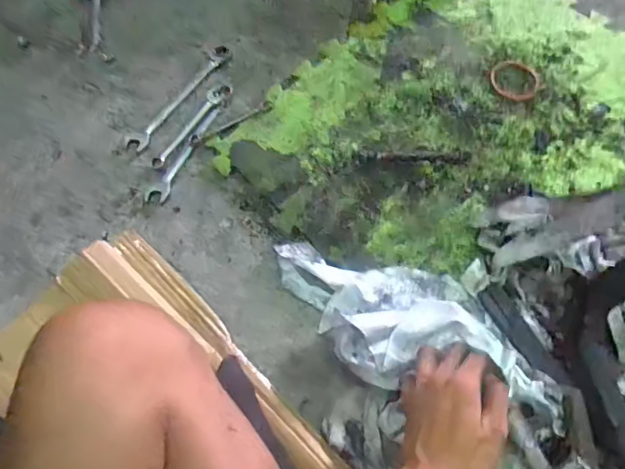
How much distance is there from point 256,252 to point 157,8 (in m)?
0.42

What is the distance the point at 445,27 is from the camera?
0.71 m

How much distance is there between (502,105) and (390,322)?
35.5 cm

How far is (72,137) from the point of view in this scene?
0.67 metres

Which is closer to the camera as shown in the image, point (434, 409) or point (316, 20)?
point (434, 409)

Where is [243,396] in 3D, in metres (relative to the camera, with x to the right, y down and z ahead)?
(-0.066, 0.154, 0.452)

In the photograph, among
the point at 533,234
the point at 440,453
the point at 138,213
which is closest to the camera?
the point at 440,453

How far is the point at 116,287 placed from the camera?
51.7 centimetres

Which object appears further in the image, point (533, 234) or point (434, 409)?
point (533, 234)

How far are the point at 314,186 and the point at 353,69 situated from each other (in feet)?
0.63

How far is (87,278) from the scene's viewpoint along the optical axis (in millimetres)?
532

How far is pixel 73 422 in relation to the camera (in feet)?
1.00

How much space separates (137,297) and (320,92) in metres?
0.37

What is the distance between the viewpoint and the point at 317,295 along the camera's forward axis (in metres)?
0.57

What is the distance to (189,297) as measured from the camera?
0.55m

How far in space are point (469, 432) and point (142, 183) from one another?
1.555ft

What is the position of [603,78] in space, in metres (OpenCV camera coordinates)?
(0.407, -0.218, 0.687)

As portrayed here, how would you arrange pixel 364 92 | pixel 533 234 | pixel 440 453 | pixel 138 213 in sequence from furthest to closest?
pixel 364 92, pixel 138 213, pixel 533 234, pixel 440 453

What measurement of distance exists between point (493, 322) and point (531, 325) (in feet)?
0.13

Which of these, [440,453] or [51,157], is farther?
[51,157]

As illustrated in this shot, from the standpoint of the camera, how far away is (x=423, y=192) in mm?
618

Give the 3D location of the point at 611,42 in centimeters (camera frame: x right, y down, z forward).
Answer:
(42.9, -27.6, 70.5)

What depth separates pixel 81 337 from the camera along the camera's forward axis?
31.4 centimetres
